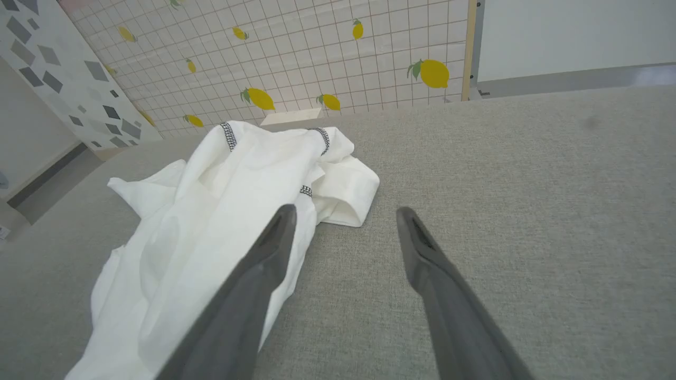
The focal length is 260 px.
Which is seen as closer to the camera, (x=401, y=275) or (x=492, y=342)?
(x=492, y=342)

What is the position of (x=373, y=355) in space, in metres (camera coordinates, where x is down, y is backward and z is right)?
(0.093, -0.144, 0.020)

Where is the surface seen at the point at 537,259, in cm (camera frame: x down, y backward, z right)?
(4.4, -16.0, 12.5)

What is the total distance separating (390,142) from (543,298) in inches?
7.60

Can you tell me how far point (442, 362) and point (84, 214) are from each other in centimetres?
45.8

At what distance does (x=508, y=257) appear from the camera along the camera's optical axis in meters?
0.165

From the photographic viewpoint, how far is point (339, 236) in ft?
0.675

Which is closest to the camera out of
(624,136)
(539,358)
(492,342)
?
(492,342)

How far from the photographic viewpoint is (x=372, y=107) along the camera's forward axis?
34.57 inches

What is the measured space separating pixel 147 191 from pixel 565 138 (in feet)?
1.426

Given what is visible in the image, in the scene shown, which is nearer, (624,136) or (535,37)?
(624,136)

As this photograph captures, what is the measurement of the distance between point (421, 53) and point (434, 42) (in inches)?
1.69

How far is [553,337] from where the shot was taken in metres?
0.131

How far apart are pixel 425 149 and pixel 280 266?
22.0cm

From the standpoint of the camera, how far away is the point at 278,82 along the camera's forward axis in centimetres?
88.5

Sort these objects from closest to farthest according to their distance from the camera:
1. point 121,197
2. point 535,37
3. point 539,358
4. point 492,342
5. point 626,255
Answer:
point 492,342 → point 539,358 → point 626,255 → point 121,197 → point 535,37

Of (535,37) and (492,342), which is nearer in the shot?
(492,342)

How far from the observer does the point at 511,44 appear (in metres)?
0.837

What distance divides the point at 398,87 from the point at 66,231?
2.705 feet

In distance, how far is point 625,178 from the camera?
0.622ft

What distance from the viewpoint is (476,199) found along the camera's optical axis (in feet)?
0.664

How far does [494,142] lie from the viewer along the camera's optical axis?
25.0 cm

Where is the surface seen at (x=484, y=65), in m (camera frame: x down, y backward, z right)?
(-0.434, -0.897, 0.513)
